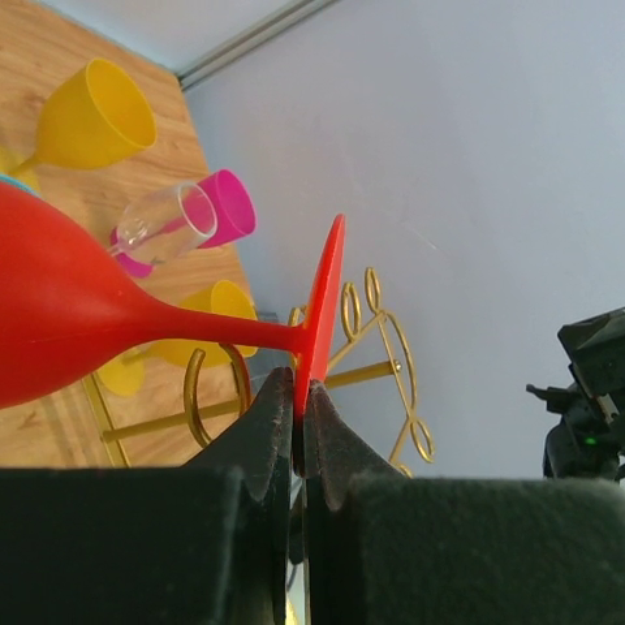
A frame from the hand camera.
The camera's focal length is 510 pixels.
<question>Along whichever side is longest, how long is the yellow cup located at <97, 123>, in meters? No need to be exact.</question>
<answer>roughly 0.11 meters</answer>
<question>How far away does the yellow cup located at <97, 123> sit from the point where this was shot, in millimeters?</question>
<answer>roughly 429 millimeters</answer>
